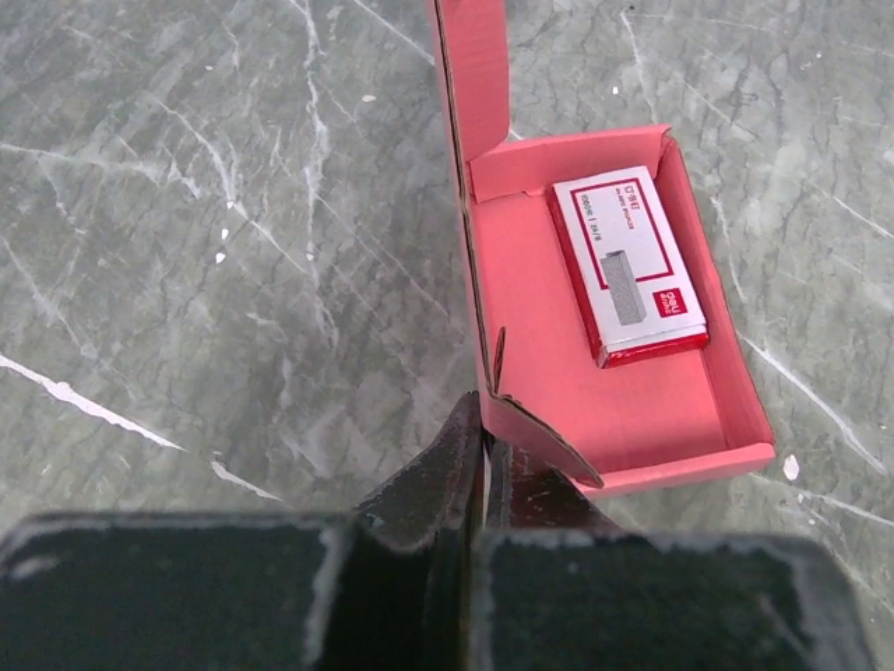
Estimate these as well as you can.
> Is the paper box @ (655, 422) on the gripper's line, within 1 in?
no
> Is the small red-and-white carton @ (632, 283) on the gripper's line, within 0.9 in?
no
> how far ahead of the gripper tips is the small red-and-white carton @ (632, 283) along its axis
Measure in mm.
69
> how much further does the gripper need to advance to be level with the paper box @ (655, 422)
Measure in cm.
3.0
